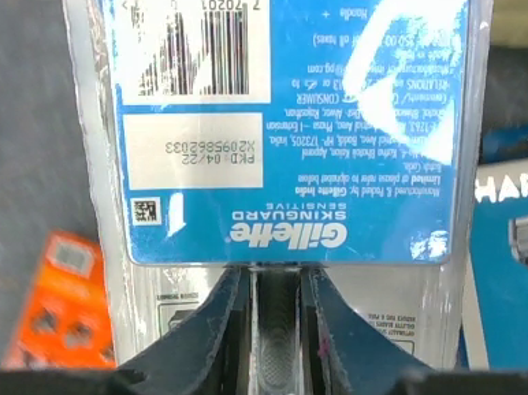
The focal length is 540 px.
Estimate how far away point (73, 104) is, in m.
0.440
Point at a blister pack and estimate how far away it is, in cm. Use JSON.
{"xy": [281, 71], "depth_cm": 12.0}
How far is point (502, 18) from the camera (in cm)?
26.4
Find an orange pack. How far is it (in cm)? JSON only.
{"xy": [62, 331], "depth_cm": 37.5}
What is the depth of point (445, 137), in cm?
12.4
